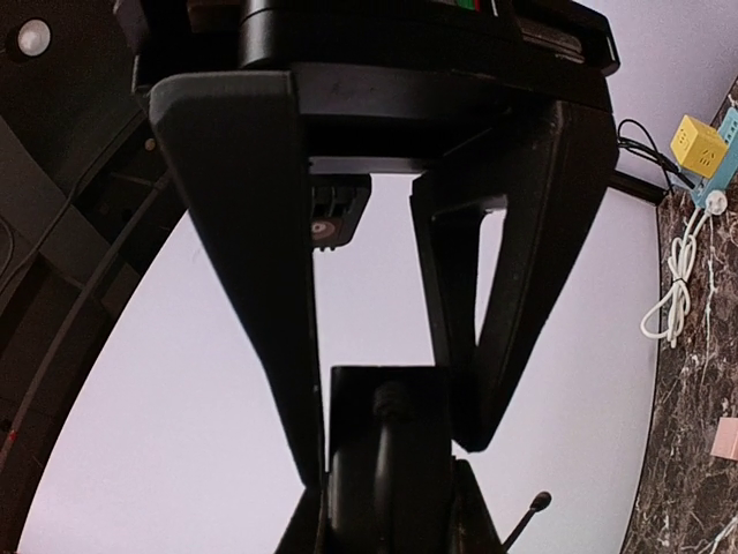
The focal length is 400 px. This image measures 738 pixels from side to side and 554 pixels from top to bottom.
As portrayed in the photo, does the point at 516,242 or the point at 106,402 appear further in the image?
the point at 106,402

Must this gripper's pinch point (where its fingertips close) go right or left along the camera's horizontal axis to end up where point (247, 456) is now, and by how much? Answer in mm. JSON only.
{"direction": "left", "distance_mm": 171}

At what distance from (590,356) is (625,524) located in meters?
0.278

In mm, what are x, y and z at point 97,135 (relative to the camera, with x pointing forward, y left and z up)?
(1847, 1522, 829)

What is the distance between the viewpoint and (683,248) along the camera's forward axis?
47.0 centimetres

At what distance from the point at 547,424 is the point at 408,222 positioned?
42.4cm

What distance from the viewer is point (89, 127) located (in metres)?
1.794

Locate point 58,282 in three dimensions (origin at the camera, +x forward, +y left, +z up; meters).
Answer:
(1.731, 1.648, -0.020)

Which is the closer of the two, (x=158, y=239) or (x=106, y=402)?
(x=106, y=402)

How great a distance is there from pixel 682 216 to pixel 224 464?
2.824 ft

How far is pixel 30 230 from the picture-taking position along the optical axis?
58.12 inches

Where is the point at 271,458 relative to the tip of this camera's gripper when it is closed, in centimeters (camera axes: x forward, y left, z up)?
(44.1, 13.2, -21.1)

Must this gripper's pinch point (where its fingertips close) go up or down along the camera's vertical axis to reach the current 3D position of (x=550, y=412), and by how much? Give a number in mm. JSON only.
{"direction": "down", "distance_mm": 147}

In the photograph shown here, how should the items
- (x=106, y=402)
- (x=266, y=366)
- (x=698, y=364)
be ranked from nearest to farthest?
1. (x=266, y=366)
2. (x=698, y=364)
3. (x=106, y=402)

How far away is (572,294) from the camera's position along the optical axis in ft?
2.007

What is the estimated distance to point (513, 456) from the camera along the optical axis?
19.73 inches

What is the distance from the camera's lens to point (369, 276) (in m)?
0.676

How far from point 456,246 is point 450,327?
0.023 meters

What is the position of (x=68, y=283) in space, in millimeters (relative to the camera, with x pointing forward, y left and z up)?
(1792, 1619, -27)

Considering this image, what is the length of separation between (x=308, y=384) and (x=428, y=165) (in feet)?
0.231

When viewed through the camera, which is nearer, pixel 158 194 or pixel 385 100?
pixel 385 100

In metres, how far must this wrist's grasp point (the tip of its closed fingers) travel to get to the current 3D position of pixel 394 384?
0.035

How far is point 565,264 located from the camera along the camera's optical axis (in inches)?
2.76

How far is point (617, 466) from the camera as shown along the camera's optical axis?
459 millimetres

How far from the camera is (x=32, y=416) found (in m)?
1.559

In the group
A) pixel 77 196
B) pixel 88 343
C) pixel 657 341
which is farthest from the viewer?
pixel 88 343

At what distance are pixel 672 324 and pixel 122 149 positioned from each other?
2.695 metres
